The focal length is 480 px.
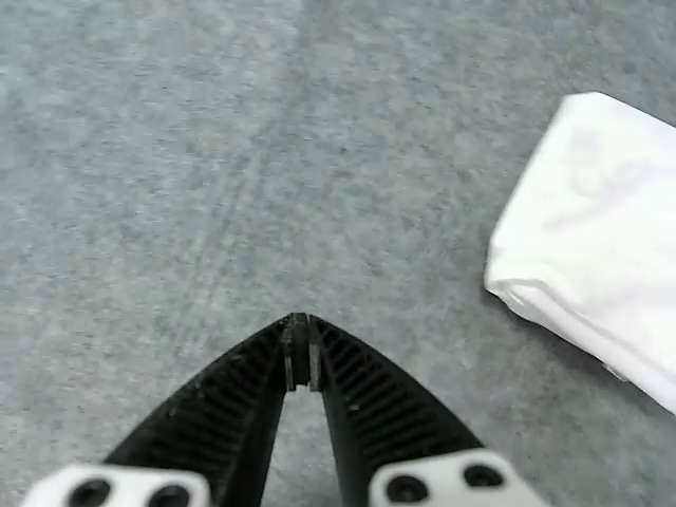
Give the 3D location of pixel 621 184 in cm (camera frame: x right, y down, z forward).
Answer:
(18.3, -4.0, 29.9)

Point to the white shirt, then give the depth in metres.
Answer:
(597, 233), 0.295 metres

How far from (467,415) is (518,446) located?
35 millimetres

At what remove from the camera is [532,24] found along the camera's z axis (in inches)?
11.58

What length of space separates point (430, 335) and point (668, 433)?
162 mm

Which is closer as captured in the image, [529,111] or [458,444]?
[458,444]

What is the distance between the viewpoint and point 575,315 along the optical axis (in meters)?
0.282

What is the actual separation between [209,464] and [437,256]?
8.97 inches

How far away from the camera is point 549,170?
29.3cm

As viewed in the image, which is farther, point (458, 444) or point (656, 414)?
point (656, 414)

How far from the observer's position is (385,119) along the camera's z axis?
0.288 metres

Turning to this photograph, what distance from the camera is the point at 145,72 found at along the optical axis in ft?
0.907

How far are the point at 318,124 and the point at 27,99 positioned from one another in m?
0.164

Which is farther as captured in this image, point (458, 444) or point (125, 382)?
point (125, 382)

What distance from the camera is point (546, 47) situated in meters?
0.295

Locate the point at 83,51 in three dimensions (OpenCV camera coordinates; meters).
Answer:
(-0.137, -0.112, 0.274)

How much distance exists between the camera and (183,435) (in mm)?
87

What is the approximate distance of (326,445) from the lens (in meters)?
0.279
